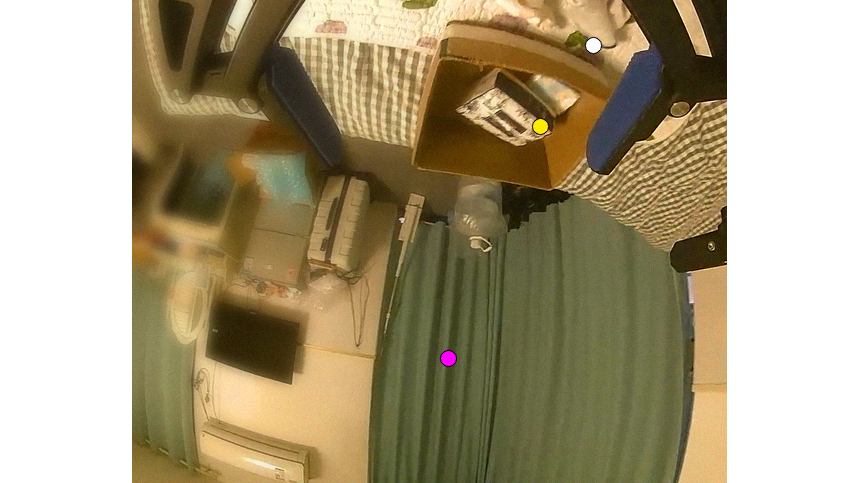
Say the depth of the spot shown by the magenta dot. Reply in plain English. The distance from the camera to the spot shown by the magenta dot is 2.05 m.
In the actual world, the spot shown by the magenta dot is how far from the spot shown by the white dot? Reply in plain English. Between the spot shown by the magenta dot and the spot shown by the white dot, the distance is 2.10 m.
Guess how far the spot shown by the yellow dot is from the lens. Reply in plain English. The range from the camera to the spot shown by the yellow dot is 0.36 m.
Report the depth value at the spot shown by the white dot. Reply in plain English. In camera coordinates, the spot shown by the white dot has a depth of 0.28 m.
